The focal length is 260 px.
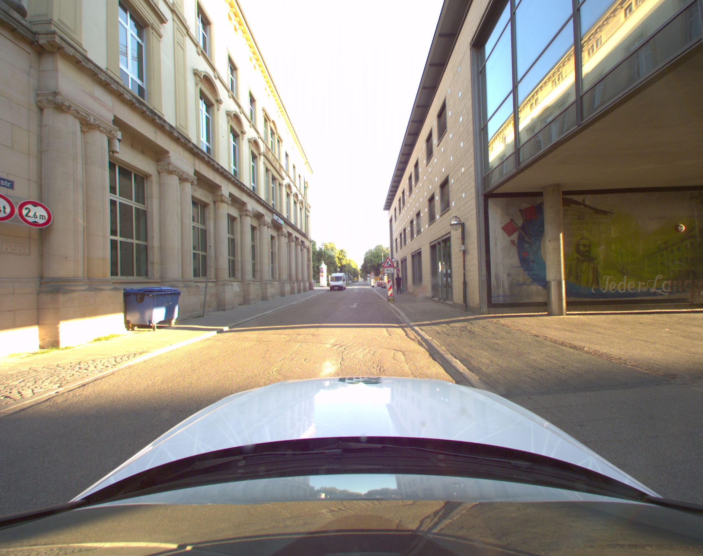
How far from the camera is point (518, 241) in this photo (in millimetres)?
9241

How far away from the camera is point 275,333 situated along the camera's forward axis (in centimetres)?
790

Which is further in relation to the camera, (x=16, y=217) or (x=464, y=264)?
(x=464, y=264)

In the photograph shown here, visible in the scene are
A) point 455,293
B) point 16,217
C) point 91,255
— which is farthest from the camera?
point 455,293

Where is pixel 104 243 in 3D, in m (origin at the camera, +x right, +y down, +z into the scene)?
(-6.99, -0.89, 7.30)

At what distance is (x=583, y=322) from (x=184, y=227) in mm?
14119

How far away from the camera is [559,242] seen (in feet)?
27.7

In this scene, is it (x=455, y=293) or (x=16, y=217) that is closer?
(x=16, y=217)

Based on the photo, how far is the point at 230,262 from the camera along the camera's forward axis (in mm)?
15938

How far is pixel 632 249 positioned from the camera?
30.1 ft

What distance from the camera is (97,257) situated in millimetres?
7151

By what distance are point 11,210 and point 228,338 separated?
5160mm

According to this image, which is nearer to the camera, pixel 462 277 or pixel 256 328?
pixel 256 328

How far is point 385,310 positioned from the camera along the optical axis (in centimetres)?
1279

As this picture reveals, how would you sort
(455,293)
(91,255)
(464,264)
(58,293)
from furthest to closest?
1. (455,293)
2. (464,264)
3. (91,255)
4. (58,293)

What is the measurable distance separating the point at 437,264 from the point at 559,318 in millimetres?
7074

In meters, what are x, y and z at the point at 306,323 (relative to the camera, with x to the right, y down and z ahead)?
(-1.80, 1.65, 9.45)

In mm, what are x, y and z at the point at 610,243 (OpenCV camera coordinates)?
(8871, -1130, 9178)

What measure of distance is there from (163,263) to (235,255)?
6.50 meters

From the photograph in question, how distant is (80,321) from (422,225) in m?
16.4

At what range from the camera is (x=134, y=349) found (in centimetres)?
623

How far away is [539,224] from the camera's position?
9.24 metres

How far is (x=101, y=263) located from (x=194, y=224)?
5.73 m
